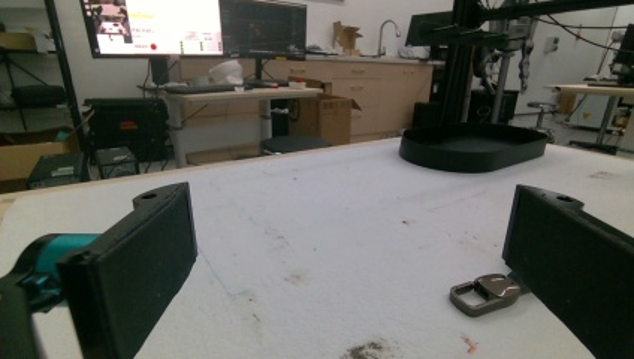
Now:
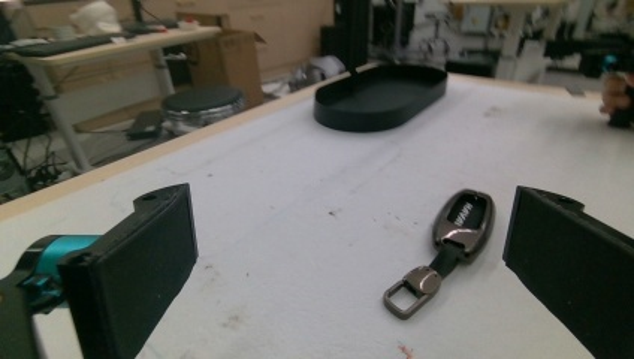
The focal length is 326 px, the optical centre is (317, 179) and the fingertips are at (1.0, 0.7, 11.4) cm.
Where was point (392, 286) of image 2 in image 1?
[460, 284]
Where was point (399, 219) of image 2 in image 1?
[477, 238]
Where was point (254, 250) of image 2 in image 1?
[324, 234]
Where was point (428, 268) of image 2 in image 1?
[504, 276]
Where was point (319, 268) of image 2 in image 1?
[385, 258]
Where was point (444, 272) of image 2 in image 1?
[524, 290]
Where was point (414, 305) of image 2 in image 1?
[484, 305]
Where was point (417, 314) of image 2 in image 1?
[487, 316]
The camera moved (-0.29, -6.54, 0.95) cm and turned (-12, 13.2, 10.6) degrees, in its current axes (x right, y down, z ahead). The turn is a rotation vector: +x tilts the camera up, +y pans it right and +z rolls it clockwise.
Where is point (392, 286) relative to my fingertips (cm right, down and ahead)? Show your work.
Same point in image 1: (460, 284)
Lens distortion: small
With the camera's turn undone = (460, 284) rotated by (12, -13.2, -10.6) degrees = (383, 190)
Disparity in y = 190 - 286 = -96 px
Pixels from centre = 190 - 179 = 11 px
Depth = (focal length · move down - pixels from centre · move ahead) / disparity = (326 · (-6.54) - 11 · 0.95) / (-96) = (-2132.04 - 10.45) / (-96) = -2142.49 / (-96) = 22.3 cm
Right of the camera = (x - centre x) · depth / focal length = (392 - 317) · 22.3 / 326 = 5.1 cm
Down from the camera = (y - centre y) · depth / focal length = (286 - 179) · 22.3 / 326 = 7.3 cm
From the fingertips = (right, down, depth) - fingertips = (5.1, 7.3, 22.3) - (1.0, 0.7, 11.4) = (4.1, 6.6, 10.9) cm
If I closed now, would that point be between the fingertips? no
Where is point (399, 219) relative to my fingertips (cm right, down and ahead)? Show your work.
Same point in image 1: (477, 238)
Lens distortion: small
With the camera's turn undone = (477, 238) rotated by (12, -13.2, -10.6) degrees = (393, 146)
Disparity in y = 146 - 219 = -73 px
Pixels from centre = 146 - 179 = -33 px
Depth = (focal length · move down - pixels from centre · move ahead) / disparity = (326 · (-6.54) - (-33) · 0.95) / (-73) = (-2132.04 - (-31.35)) / (-73) = -2100.69 / (-73) = 28.8 cm
Right of the camera = (x - centre x) · depth / focal length = (399 - 317) · 28.8 / 326 = 7.2 cm
Down from the camera = (y - centre y) · depth / focal length = (219 - 179) · 28.8 / 326 = 3.5 cm
From the fingertips = (right, down, depth) - fingertips = (7.2, 3.5, 28.8) - (1.0, 0.7, 11.4) = (6.2, 2.8, 17.4) cm
If I closed now, would that point be between the fingertips? no
